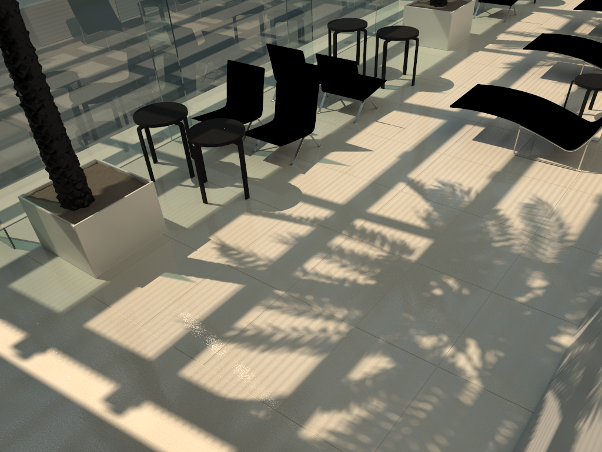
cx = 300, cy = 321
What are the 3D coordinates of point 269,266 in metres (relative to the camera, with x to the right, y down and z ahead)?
(-0.33, -0.57, 5.34)

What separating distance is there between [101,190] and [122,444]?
9.41 ft

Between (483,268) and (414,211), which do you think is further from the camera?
(414,211)

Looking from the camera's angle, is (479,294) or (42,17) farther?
(42,17)

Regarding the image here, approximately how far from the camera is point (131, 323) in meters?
4.83

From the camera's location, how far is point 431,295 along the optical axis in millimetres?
4918

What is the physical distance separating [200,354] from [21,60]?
2.83 meters

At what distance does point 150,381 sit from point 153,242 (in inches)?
79.8

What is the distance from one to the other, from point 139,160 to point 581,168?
5.83 m

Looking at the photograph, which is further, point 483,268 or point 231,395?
point 483,268

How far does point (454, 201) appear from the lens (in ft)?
19.9

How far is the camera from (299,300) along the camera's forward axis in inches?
195

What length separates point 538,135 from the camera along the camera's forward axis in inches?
253

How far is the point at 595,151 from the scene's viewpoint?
675cm

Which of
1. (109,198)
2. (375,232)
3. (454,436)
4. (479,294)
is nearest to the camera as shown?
(454,436)

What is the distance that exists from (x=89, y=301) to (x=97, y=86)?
299 centimetres

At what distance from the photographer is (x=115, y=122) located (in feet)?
22.0

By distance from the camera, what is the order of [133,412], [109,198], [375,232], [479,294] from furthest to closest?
1. [375,232]
2. [109,198]
3. [479,294]
4. [133,412]

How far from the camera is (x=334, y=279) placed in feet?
16.9

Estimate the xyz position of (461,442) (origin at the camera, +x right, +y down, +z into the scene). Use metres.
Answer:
(1.18, 0.89, 3.77)

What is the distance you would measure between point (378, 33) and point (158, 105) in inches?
156

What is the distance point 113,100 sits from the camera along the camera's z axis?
21.5ft

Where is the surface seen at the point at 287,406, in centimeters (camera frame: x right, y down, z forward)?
(-11, 67, 408)
